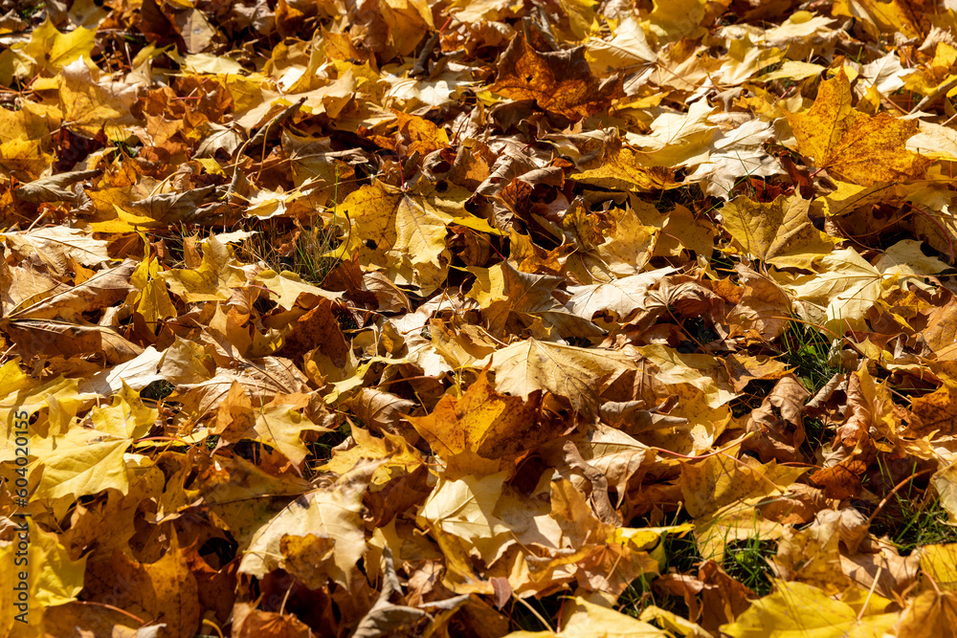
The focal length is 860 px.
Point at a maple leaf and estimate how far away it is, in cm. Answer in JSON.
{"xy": [555, 371], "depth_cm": 62.4}
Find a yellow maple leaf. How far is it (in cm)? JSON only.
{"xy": [856, 139], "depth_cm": 75.6}
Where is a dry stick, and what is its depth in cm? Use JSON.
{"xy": [261, 140], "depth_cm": 88.5}
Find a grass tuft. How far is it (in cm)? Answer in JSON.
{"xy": [808, 355], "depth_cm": 69.6}
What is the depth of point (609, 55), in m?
0.890
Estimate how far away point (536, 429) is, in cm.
62.0
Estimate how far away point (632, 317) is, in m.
0.709
